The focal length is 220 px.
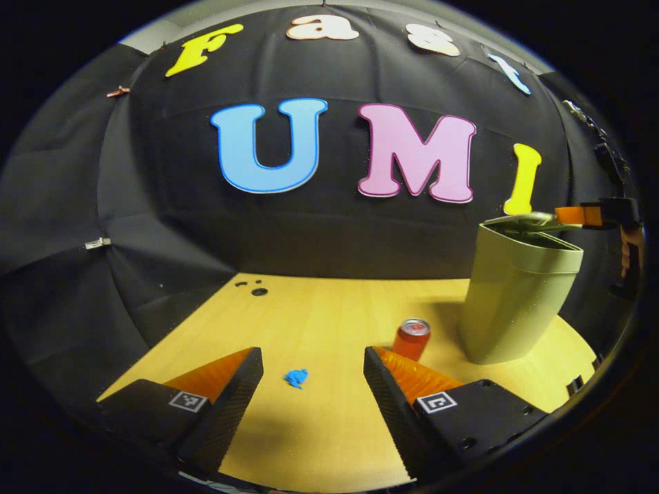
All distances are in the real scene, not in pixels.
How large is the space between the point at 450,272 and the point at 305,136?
0.67 metres

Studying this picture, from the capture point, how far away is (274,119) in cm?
51.0

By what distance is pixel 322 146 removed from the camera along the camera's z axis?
0.55 meters

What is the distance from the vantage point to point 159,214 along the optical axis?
62.2cm

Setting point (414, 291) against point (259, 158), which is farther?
point (414, 291)

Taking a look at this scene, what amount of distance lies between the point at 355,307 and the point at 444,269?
1.155 ft

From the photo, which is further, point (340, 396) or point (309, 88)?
point (309, 88)

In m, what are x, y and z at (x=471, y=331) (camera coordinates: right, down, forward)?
(0.309, 0.195, 0.364)

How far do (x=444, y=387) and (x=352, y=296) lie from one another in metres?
0.57

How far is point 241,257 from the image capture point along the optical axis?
0.72 meters

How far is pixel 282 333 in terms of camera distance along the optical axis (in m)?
0.46

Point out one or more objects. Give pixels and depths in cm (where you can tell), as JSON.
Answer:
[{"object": "wooden desktop", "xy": [316, 322], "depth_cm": 50.4}, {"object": "small blue crumpled paper", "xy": [296, 377], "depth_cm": 32.3}, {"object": "upright red pop can", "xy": [412, 338], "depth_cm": 31.7}, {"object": "pale green bin", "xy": [515, 302]}]

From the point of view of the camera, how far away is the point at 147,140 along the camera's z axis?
49.5 centimetres

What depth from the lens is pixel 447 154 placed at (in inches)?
20.37

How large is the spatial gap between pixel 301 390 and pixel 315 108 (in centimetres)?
74.1

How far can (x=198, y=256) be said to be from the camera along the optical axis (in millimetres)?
700

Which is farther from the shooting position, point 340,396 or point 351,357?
point 351,357

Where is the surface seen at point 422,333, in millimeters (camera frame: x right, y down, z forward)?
(159, 160, 319)
